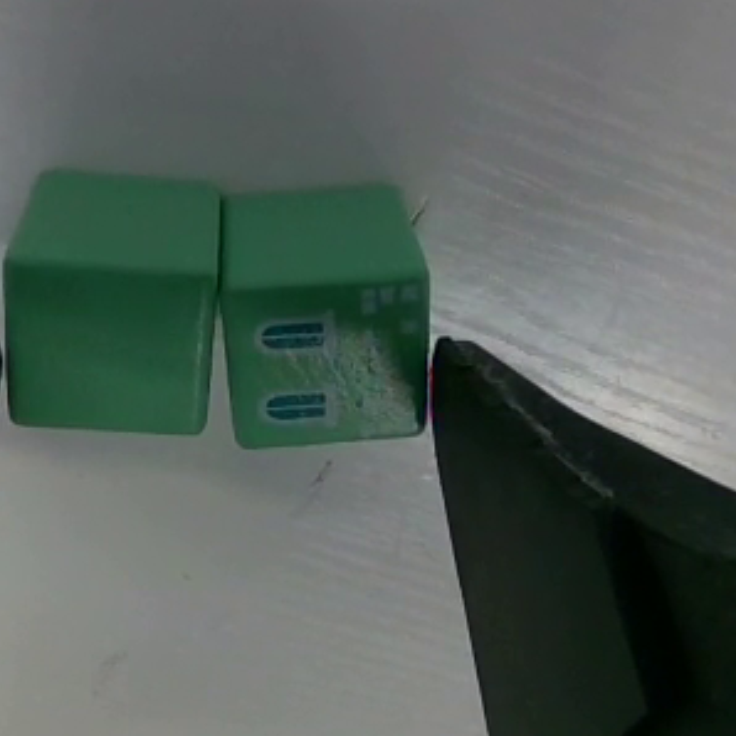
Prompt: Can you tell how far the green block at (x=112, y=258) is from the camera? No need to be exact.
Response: Around 13 centimetres.

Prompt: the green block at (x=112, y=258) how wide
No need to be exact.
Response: 3 centimetres

